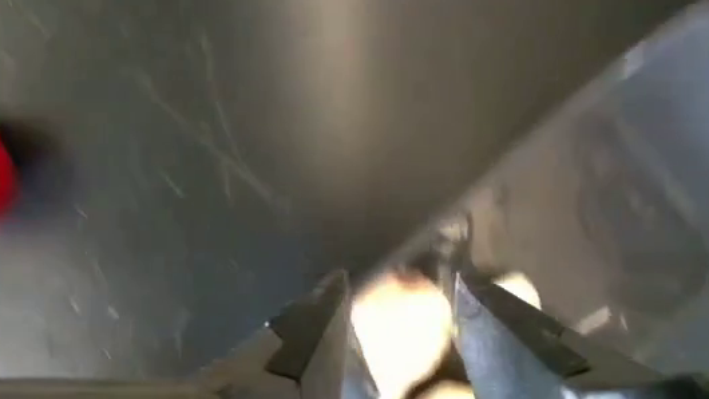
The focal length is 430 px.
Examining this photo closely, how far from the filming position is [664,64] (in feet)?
0.683

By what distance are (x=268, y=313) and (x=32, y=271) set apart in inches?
4.35

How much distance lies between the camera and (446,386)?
17.3 cm

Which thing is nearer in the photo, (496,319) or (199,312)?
(496,319)

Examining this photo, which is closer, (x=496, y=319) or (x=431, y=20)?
(x=496, y=319)

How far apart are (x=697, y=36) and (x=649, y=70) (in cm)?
2.9

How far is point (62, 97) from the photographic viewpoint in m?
0.203

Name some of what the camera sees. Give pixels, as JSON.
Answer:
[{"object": "clear tub", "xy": [686, 201]}]

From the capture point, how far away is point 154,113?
0.671 feet

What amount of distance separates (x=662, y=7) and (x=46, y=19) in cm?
29.2

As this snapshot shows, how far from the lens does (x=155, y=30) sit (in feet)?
0.672

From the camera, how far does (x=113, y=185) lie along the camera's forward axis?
204 mm

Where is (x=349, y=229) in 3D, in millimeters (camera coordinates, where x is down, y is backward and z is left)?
(14, -206, 2)

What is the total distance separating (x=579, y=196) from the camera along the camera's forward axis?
20.5cm

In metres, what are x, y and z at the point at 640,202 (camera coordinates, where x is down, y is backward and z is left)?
(0.002, -0.205, -0.139)

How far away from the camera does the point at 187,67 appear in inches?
8.07

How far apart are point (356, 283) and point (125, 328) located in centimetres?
11.1
